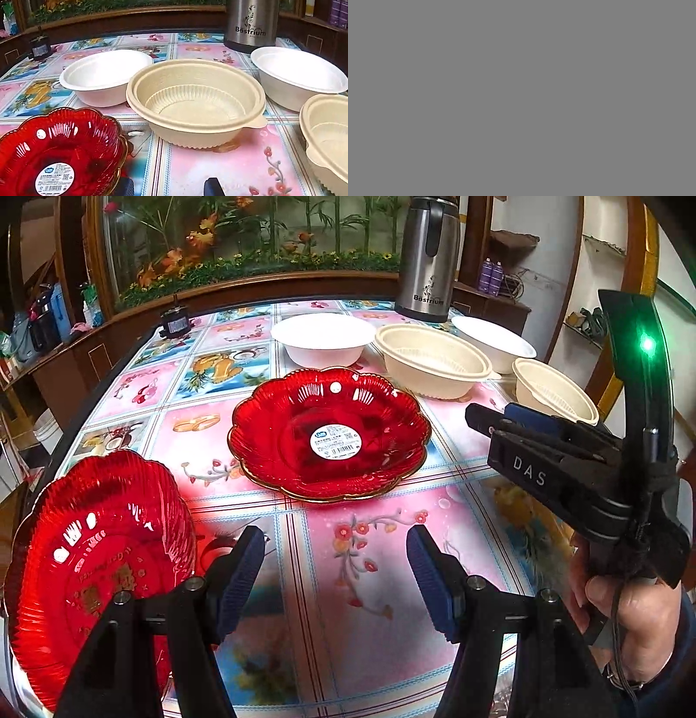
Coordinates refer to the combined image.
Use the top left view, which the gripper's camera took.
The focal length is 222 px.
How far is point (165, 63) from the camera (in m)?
0.28
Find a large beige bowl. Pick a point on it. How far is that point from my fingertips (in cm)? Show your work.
Where the fingertips would meet: at (168, 187), depth ≈ 12.9 cm
Large beige bowl: at (193, 108), depth ≈ 27.8 cm
Forward = object depth - fingertip depth = 27.8 - 12.9 = 14.9 cm
Right of the fingertips ≈ 3.3 cm
Down from the fingertips ≈ -5.8 cm
Distance = sqrt(forward^2 + right^2 + down^2) = sqrt(14.9^2 + 3.3^2 + (-5.8)^2) = 16.3 cm
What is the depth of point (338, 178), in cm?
13.5
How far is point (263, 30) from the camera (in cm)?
41.4
